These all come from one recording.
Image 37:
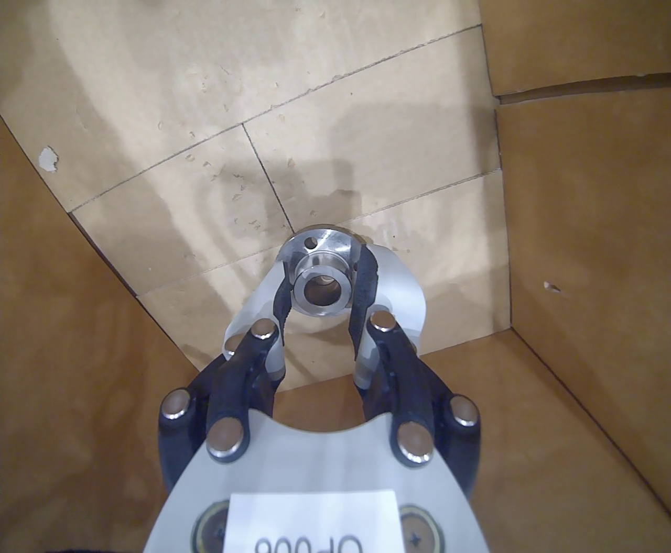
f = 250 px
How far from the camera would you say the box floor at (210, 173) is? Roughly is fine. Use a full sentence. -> The box floor at (210, 173) lies at roughly 5 in from the camera.
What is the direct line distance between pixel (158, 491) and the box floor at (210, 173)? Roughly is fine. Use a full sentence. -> The 3D distance between pixel (158, 491) and the box floor at (210, 173) comes to 7 in.
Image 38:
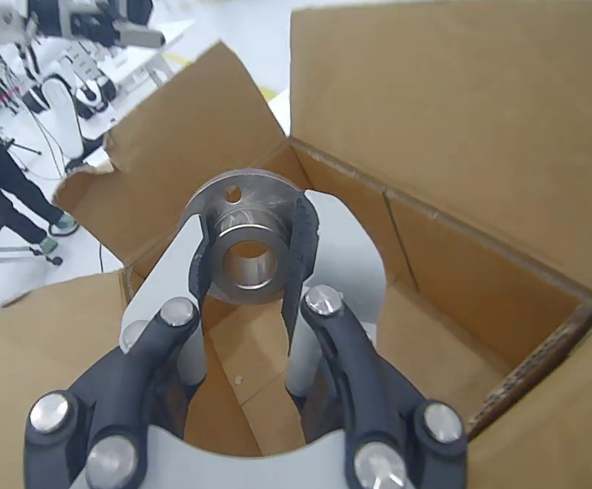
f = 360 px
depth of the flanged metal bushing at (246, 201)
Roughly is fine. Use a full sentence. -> The estimated depth of the flanged metal bushing at (246, 201) from the camera is 5 in.
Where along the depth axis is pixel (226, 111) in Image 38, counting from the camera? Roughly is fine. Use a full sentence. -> Measured from the camera, pixel (226, 111) in Image 38 is 14 in away.
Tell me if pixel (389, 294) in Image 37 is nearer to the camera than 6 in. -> Yes
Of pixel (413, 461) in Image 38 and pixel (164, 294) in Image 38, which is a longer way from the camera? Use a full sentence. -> Of the two, pixel (413, 461) in Image 38 and pixel (164, 294) in Image 38, the farther is pixel (164, 294) in Image 38.
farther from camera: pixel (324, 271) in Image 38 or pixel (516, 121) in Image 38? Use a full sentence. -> Given pixel (324, 271) in Image 38 and pixel (516, 121) in Image 38, the farther one from the lens is pixel (516, 121) in Image 38.
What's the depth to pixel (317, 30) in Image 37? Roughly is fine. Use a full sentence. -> Pixel (317, 30) in Image 37 lies at roughly 4 in from the camera.
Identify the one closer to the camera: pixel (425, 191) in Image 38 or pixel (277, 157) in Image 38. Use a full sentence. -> Of pixel (425, 191) in Image 38 and pixel (277, 157) in Image 38, the one in front from the camera's view is pixel (425, 191) in Image 38.
